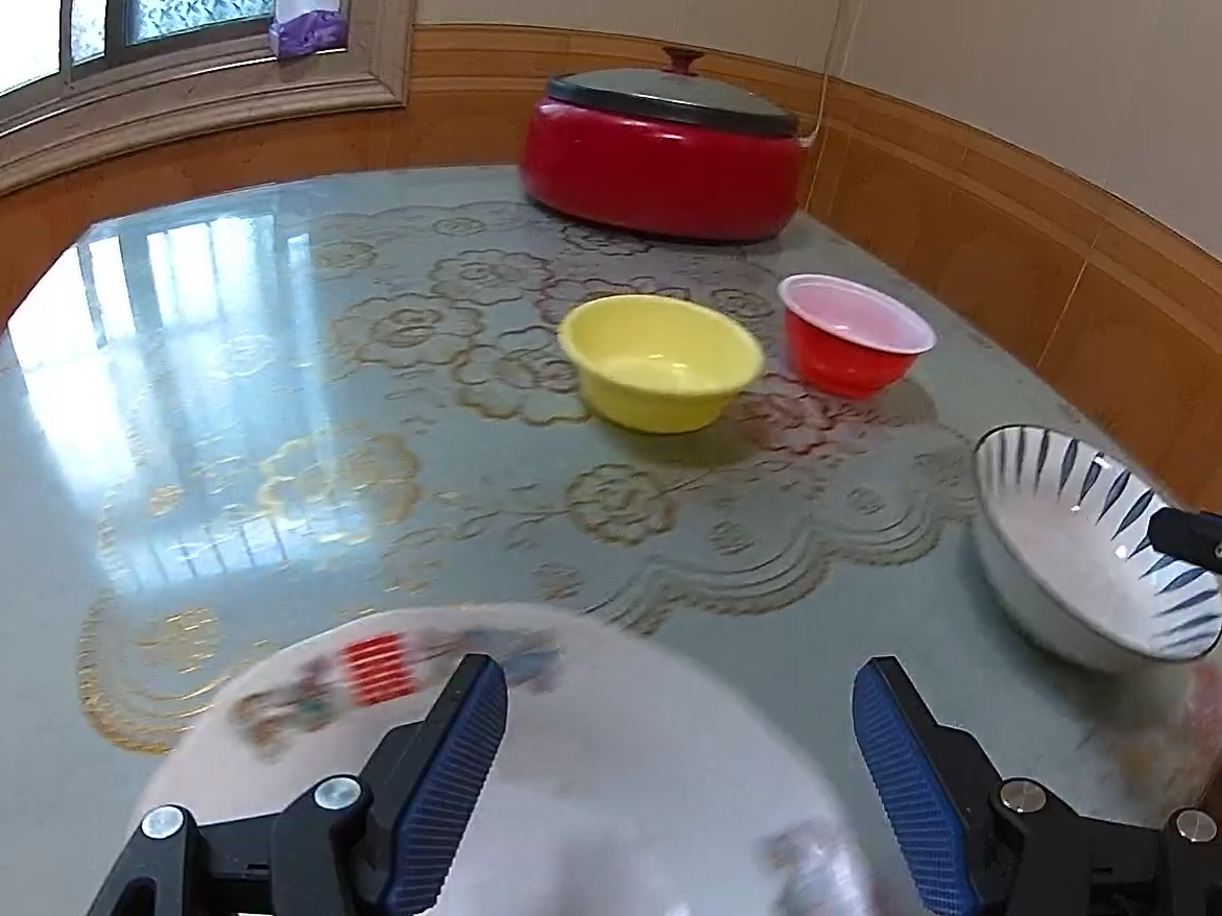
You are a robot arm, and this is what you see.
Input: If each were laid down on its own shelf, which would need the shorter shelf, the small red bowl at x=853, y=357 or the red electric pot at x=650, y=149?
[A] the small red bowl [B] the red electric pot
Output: [A]
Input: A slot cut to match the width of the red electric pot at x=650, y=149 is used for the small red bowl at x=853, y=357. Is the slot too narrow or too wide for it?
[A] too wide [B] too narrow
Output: [A]
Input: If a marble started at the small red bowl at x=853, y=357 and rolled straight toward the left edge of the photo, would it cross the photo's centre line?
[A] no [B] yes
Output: [B]
